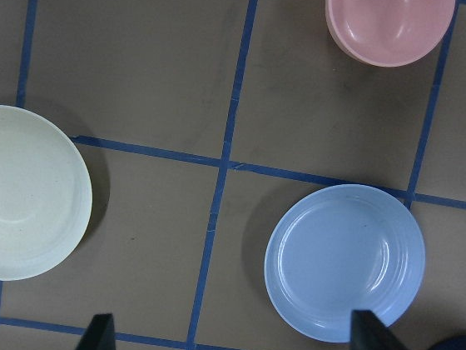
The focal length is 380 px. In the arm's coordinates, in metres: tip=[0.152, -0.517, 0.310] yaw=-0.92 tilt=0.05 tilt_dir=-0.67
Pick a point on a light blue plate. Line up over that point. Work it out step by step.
Light blue plate: at (346, 249)
Spot straight below the gripper: (201, 207)
Offset right in the image ≈ 0.184 m
Offset up in the image ≈ -0.059 m
Image right, in the arm's axes = (cos(yaw), sin(yaw)) = (cos(-0.92), sin(-0.92)) = (0.606, -0.796)
Image up, in the arm's axes = (-sin(yaw), cos(yaw)) = (0.796, 0.606)
Move = offset right × image right + offset up × image up = 0.184 × (0.606, -0.796) + (-0.059) × (0.796, 0.606) = (0.065, -0.182) m
Goal = tip + move = (0.152, -0.517) + (0.065, -0.182) = (0.217, -0.699) m
Distance to move = √(0.065² + (-0.182)²) = 0.193 m
Lined up before the move (within 0.02 m)? 0.193 ≥ 0.02, so no
